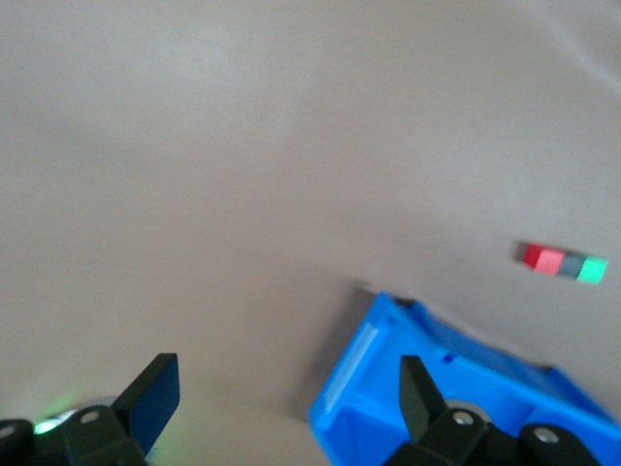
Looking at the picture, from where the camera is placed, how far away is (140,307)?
1.972 ft

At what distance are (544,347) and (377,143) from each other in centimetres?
42.2

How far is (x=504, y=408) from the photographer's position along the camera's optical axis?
608 millimetres

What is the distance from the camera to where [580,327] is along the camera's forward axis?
0.589 m

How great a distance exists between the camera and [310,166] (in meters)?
0.544

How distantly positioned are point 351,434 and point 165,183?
1.558ft

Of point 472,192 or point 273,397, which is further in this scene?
point 273,397

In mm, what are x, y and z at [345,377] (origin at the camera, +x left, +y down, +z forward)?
(-48, 209, 559)

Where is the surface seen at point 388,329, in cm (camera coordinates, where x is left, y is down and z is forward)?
(-10.9, 13.4, 54.6)

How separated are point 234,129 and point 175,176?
0.112 metres

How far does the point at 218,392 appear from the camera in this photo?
2.074ft

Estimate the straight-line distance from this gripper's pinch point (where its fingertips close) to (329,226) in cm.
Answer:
40.9

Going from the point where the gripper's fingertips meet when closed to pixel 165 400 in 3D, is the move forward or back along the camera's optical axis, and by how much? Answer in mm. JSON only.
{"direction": "back", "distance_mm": 25}

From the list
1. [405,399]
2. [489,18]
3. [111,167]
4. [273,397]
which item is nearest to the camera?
[405,399]

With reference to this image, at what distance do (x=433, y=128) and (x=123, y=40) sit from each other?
1.450 feet

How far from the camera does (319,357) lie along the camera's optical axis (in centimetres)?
61.5

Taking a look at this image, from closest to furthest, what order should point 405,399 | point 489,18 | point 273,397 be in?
point 405,399 < point 489,18 < point 273,397

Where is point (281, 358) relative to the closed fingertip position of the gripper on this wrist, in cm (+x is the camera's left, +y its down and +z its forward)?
(4.1, 13.7, 45.2)

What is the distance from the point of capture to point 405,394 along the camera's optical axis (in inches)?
5.62

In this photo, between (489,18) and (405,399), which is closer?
(405,399)

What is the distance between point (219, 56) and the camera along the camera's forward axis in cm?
51.0

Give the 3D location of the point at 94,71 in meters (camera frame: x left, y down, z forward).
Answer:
(0.304, -0.230, 0.517)

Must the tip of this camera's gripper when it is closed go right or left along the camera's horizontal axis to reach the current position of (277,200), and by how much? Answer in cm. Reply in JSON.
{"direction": "left", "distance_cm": 4.3}

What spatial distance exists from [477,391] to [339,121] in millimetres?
480

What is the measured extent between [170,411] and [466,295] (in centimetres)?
52.7

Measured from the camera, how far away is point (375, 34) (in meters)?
0.497
